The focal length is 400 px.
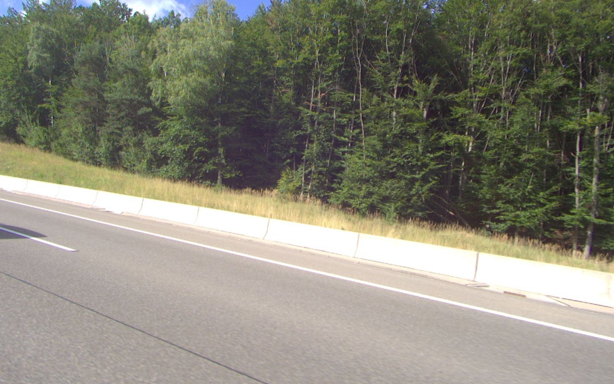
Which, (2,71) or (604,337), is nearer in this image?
(604,337)

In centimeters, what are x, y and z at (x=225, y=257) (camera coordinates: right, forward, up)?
(-200, 969, -154)

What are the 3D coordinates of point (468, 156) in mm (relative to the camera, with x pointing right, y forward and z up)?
(13776, 35445, 2924)

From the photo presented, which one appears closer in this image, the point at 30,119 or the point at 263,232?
the point at 263,232

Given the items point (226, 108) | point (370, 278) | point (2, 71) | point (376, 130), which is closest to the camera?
point (370, 278)

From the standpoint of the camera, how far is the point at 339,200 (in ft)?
104

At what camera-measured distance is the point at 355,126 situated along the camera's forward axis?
131ft

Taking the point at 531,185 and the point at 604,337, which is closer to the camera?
the point at 604,337

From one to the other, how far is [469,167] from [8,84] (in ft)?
181

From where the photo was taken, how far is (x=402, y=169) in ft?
116

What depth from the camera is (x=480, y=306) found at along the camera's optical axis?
321 inches

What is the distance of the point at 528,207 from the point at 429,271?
2278 centimetres

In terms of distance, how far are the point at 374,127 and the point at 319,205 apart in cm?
777

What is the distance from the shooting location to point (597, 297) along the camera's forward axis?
1003 centimetres

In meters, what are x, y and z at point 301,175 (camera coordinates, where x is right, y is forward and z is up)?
(-0.54, 37.34, 1.46)

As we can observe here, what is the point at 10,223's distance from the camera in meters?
10.4

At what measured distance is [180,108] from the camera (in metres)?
37.8

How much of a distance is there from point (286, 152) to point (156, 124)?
13572 mm

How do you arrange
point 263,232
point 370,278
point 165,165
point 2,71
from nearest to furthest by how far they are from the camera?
point 370,278
point 263,232
point 165,165
point 2,71

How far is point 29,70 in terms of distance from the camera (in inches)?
2061

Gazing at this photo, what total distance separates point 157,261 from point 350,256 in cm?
659

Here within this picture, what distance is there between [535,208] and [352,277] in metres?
26.0

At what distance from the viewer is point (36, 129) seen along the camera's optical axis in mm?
51305
